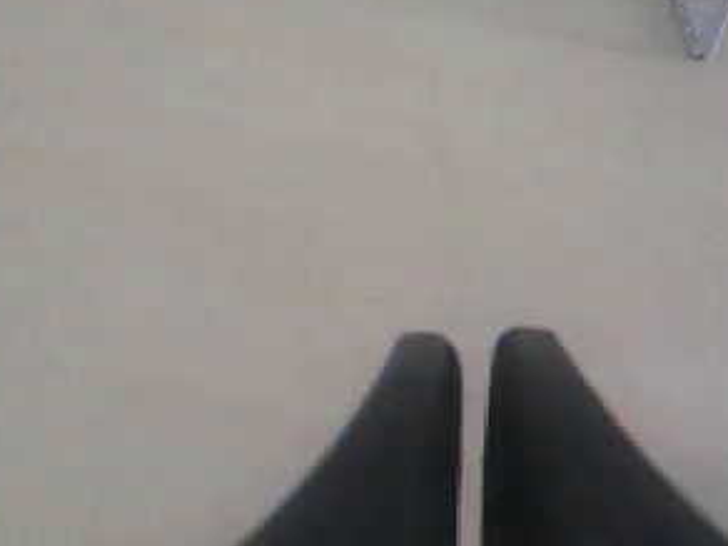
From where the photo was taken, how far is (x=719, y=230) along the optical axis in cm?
46.0

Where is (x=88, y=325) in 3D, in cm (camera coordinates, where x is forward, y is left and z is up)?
(36.8, 7.9, -1.4)

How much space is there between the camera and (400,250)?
419mm

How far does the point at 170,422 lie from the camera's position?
1.136 feet

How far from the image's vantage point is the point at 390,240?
42.1 centimetres

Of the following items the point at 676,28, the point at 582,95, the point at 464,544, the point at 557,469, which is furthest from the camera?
the point at 676,28

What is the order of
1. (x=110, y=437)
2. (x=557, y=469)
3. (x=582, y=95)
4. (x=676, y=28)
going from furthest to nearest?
(x=676, y=28) > (x=582, y=95) > (x=110, y=437) > (x=557, y=469)

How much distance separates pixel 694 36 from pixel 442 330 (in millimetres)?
259

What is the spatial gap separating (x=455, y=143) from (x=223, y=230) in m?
0.108

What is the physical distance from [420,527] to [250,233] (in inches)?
13.17

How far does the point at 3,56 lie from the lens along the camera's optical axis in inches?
18.33

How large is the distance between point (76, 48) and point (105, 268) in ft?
0.418

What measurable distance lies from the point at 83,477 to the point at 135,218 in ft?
0.346

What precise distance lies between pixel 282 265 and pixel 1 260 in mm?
84

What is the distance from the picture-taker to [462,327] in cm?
39.4

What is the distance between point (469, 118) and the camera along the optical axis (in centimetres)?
48.9

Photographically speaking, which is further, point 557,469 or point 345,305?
point 345,305

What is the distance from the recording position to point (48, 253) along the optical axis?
0.389m

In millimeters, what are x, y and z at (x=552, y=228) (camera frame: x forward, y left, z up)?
(442, -68, 16)

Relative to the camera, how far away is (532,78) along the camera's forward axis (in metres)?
0.522

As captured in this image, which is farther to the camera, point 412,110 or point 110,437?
point 412,110

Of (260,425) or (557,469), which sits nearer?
(557,469)

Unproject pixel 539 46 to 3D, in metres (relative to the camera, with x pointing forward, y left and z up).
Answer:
(0.547, -0.080, 0.103)
